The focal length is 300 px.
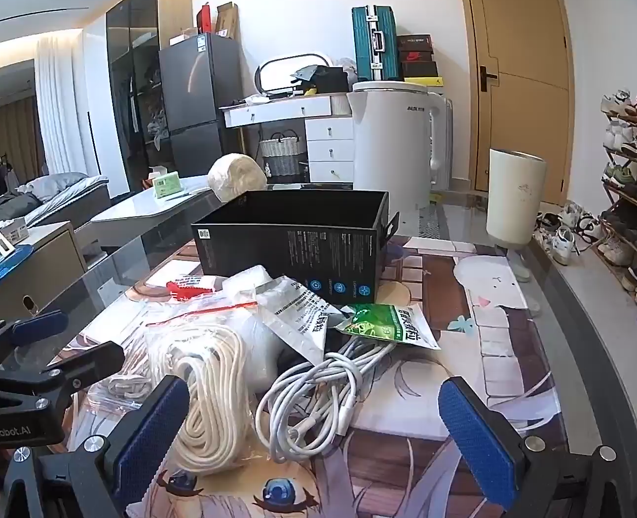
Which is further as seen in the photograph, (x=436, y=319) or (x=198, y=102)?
(x=198, y=102)

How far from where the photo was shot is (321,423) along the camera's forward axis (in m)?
0.16

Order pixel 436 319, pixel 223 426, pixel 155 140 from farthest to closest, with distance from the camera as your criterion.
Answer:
pixel 155 140 > pixel 436 319 > pixel 223 426

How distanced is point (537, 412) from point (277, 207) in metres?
0.33

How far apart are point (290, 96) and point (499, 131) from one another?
5.396 ft

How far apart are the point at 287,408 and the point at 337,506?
2.34 inches

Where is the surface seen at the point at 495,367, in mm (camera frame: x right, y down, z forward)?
(133, 77, 187)

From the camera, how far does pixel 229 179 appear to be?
59.6 cm

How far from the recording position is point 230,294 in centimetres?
18.6

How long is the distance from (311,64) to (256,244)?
2.22m

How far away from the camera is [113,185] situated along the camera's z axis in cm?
278.2

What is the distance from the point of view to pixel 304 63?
2101 millimetres

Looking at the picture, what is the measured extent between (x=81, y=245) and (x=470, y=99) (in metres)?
2.95

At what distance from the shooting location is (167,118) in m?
2.17

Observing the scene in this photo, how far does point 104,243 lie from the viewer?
1.18m

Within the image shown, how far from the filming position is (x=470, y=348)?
0.21 m

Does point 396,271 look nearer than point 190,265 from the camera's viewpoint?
Yes

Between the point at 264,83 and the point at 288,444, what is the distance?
2.74 m

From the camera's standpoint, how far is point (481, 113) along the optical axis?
1952mm

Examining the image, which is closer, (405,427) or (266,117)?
(405,427)

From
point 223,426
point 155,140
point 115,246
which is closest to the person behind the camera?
point 223,426

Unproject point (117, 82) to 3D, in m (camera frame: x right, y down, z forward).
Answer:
(-1.997, -1.878, 2.188)

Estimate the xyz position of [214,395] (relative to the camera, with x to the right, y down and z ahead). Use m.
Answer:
(-0.057, 0.072, 0.144)
